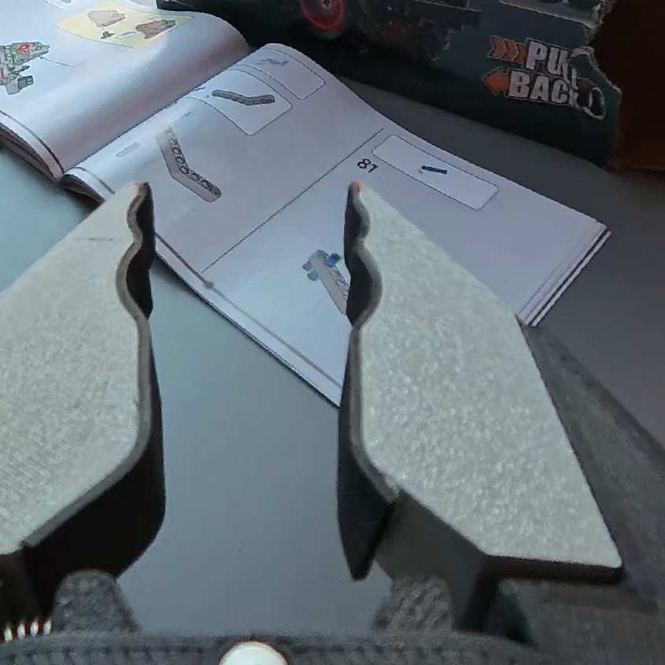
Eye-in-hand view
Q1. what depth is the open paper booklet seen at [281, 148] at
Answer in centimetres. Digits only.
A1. 26.7

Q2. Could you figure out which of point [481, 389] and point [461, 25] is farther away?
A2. point [461, 25]

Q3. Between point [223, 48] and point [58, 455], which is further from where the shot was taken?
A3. point [223, 48]

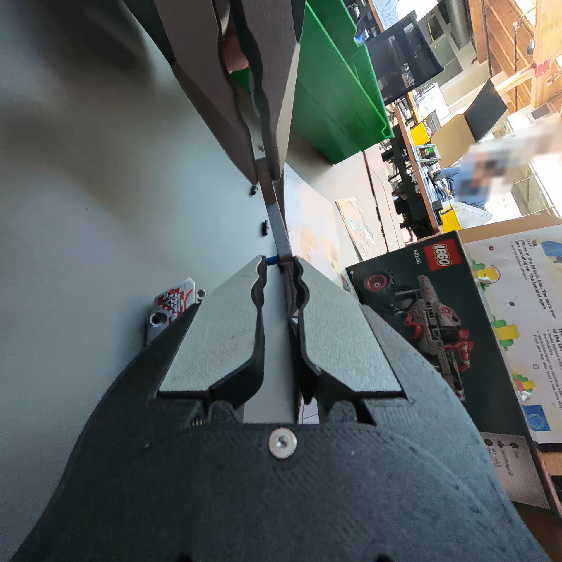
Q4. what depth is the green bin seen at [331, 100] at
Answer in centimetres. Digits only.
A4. 30.8

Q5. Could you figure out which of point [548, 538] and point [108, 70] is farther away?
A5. point [548, 538]

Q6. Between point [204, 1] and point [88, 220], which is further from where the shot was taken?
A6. point [88, 220]

